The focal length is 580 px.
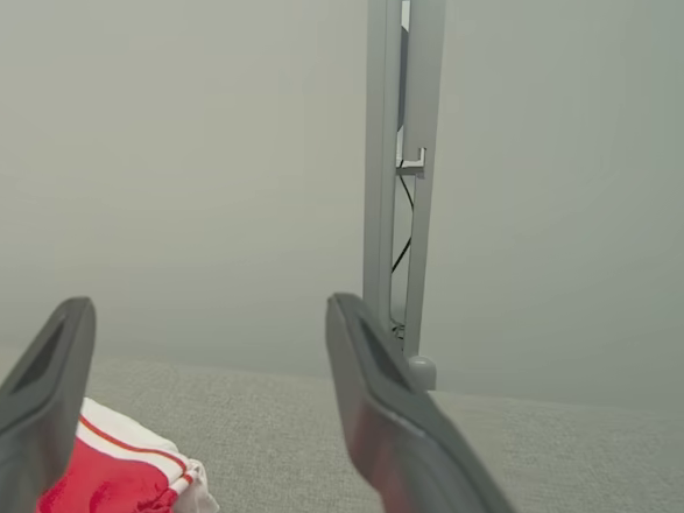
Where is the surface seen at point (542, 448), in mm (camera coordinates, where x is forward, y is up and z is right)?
(400, -117, 118)

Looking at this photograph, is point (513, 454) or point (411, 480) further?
point (513, 454)

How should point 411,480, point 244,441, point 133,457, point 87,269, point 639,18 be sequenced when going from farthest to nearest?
point 87,269
point 639,18
point 244,441
point 133,457
point 411,480

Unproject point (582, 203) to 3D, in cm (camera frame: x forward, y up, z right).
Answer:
(66.0, 5.5, 23.8)

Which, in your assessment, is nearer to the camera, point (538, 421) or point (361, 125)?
point (538, 421)

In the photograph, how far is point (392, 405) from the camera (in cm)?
8.4

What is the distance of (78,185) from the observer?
0.682m

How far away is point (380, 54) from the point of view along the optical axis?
2.035 ft

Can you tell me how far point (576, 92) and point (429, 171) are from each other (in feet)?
0.508

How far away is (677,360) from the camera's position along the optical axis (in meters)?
0.713

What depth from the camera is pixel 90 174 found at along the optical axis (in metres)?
0.675

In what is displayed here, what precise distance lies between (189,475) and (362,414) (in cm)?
22.1

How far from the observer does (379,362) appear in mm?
93

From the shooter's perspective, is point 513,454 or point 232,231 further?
point 232,231

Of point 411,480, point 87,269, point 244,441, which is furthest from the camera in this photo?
point 87,269

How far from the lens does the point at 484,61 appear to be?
24.28 inches

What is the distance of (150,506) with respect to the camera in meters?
0.248

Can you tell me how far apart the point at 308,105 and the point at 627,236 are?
13.78 inches

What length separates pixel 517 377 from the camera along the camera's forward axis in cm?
74.4

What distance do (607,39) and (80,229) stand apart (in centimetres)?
61.5

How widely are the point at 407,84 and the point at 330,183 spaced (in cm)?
13.3

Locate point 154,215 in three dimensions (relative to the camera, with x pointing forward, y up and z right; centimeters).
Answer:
(69.2, 4.8, -23.1)

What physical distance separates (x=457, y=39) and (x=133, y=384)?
1.495ft
